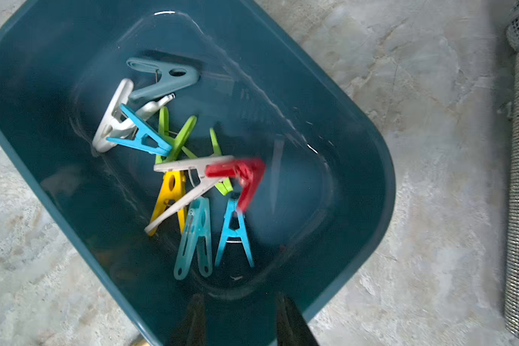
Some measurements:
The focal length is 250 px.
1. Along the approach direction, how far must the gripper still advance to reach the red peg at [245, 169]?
Estimated 97 millimeters.
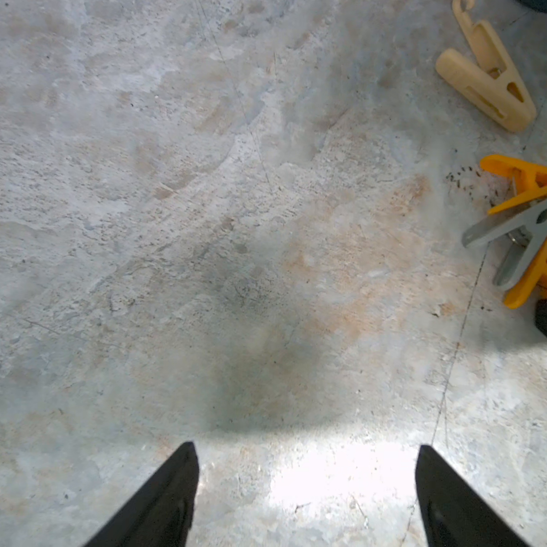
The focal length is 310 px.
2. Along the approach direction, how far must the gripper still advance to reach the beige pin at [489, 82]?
Estimated 123 millimeters.
